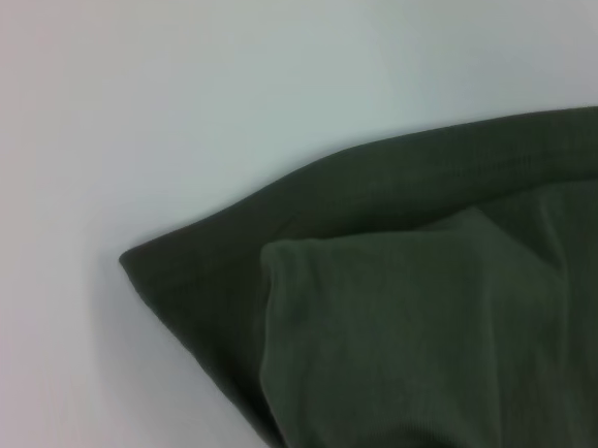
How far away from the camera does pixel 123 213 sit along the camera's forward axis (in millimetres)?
234

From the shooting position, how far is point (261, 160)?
248mm

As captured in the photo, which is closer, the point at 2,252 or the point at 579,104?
the point at 2,252

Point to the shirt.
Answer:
(414, 340)

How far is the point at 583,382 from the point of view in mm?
241

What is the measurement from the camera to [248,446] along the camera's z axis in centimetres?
21.2

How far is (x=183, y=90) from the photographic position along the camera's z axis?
0.255 m

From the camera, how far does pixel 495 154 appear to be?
10.26 inches

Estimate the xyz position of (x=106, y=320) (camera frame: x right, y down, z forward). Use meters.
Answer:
(-0.067, 0.034, 0.219)

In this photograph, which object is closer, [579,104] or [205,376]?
[205,376]

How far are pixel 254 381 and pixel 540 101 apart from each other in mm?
171

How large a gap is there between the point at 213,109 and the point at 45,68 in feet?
0.222

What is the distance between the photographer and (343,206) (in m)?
0.242

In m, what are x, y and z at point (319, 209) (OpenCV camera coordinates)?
(0.008, -0.006, 0.240)

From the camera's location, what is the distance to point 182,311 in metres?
0.223

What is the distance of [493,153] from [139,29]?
0.507 ft

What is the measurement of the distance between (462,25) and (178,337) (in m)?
0.185
